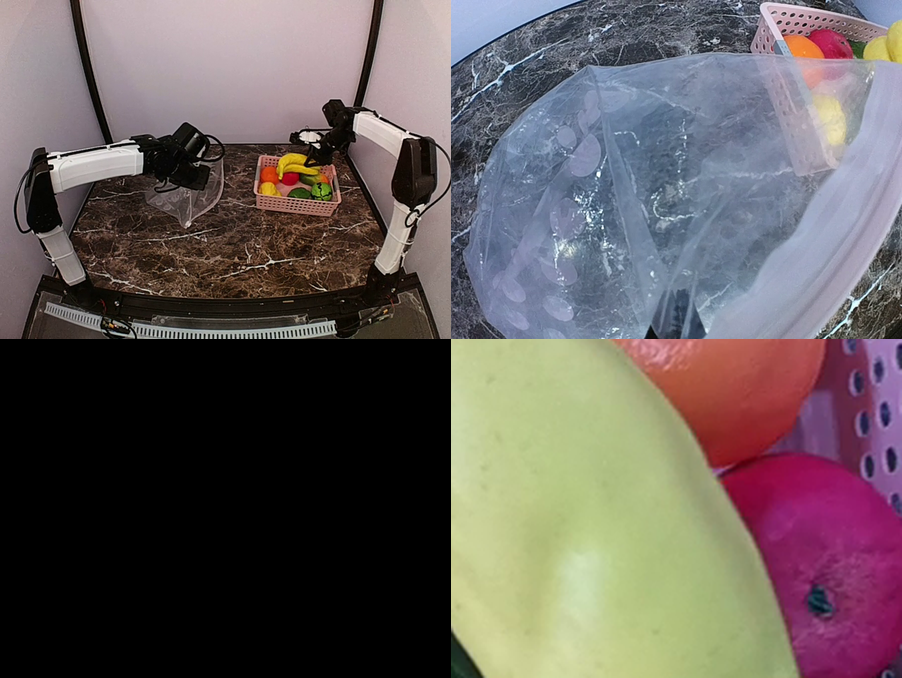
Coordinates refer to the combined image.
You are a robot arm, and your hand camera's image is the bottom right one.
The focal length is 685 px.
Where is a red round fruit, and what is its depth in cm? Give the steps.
Pixel: (829, 569)
Edges: (797, 453), (881, 670)
Size in the image = √((881 - 797)² + (670 - 453)²) = 233 px
True size ≈ 6.5 cm
Depth = focal length · true size / size in the image = 685 · 6.5 / 233 = 19.1 cm
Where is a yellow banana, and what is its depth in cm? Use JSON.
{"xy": [529, 529], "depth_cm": 5.6}
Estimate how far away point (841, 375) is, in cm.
23.1
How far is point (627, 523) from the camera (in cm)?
5.8
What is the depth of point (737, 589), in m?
0.065
